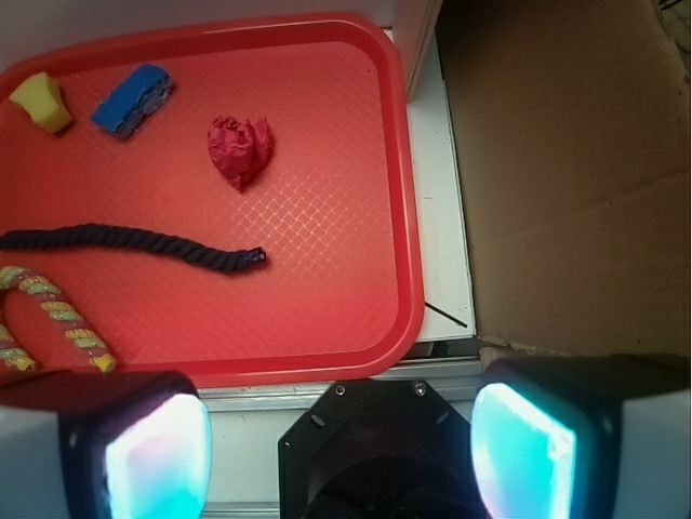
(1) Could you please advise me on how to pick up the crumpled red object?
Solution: Close the gripper gently around its middle so that it isn't squashed any further.
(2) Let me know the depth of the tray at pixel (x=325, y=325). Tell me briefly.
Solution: It's about 294 millimetres away.
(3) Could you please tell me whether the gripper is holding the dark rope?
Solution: No, the dark rope is lying free, with nothing gripping it.
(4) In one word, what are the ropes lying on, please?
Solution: Tray
